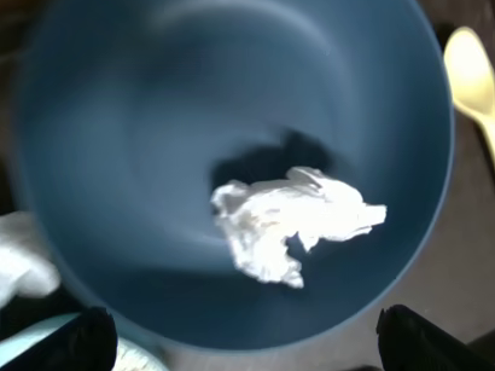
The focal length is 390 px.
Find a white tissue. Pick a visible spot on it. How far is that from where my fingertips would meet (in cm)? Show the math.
Where the fingertips would meet: at (240, 327), depth ≈ 9.5 cm
White tissue: at (309, 206), depth ≈ 19.2 cm
Forward = object depth - fingertip depth = 19.2 - 9.5 = 9.7 cm
Right of the fingertips ≈ 3.3 cm
Down from the fingertips ≈ -2.5 cm
Total distance = sqrt(forward^2 + right^2 + down^2) = sqrt(9.7^2 + 3.3^2 + (-2.5)^2) = 10.5 cm
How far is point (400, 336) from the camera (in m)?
0.083
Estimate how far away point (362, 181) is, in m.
0.222
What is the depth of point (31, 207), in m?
0.160
